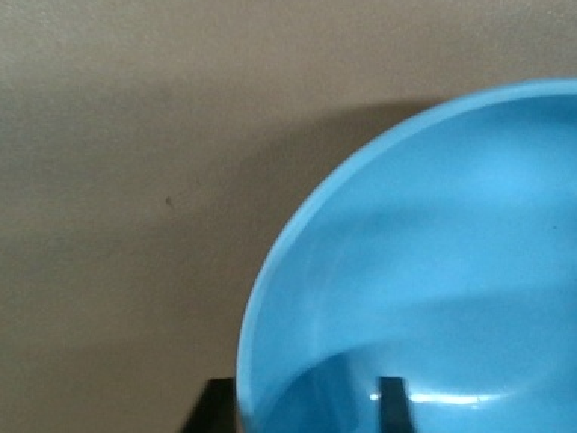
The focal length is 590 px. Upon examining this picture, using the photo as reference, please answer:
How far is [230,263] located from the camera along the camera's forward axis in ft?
0.596

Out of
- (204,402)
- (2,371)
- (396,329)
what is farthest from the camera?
(2,371)

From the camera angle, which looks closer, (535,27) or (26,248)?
(535,27)

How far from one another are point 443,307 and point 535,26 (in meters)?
0.085

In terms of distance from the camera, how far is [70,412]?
20.2 centimetres

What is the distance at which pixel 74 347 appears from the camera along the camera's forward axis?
0.637 feet

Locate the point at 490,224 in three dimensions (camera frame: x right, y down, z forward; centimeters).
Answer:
(5.7, 0.2, 16.2)

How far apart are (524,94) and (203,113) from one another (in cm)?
9.1

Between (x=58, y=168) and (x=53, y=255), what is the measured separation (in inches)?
1.09

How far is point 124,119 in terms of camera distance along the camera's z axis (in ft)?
0.560

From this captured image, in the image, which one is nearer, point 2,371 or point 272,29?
point 272,29

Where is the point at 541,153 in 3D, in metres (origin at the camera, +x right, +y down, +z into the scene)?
(0.066, -0.017, 0.147)

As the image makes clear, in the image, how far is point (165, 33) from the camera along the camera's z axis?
0.533ft

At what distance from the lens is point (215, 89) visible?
166 mm

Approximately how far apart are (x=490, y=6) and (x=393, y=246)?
7.2cm

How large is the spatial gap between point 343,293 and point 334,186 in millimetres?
58

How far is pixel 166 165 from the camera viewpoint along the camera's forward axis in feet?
0.570

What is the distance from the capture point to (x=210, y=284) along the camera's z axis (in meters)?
0.184

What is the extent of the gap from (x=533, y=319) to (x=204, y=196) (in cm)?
10.5

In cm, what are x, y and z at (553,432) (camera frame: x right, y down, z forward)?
(7.9, 6.5, 17.0)

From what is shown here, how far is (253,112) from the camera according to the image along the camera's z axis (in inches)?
6.58

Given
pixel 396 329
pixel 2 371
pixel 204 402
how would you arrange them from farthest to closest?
pixel 2 371, pixel 396 329, pixel 204 402
